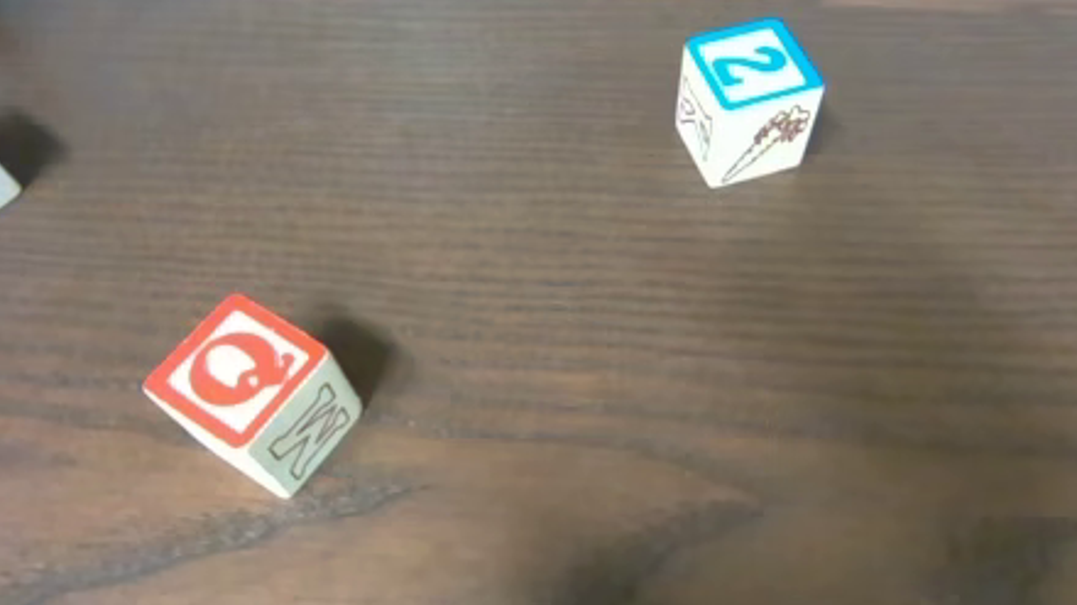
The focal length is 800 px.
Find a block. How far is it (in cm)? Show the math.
Position in the image: (750, 86)
Edge pixels: (730, 27), (767, 172)
Size in the image = √((767 - 730)² + (172 - 27)²) = 150 px
Physical size ≈ 4.0 cm
Depth = focal length · physical size / size in the image = 800 · 4.0 / 150 = 21.3 cm
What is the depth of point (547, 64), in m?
0.25
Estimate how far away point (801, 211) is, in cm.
22.8
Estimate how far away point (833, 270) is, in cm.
21.9
